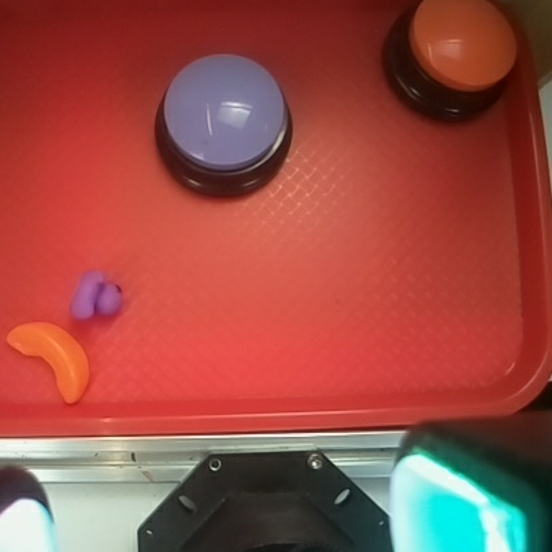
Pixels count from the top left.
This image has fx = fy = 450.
[request] If a printed copy of the photo were rotated by 180 degrees once, where would the red tray at (377, 291) be, right or left?
[reply] left
[request] If this picture were projected onto a screen, which side would the red tray at (377, 291) be on for the audience in front: right or left?
[reply] right
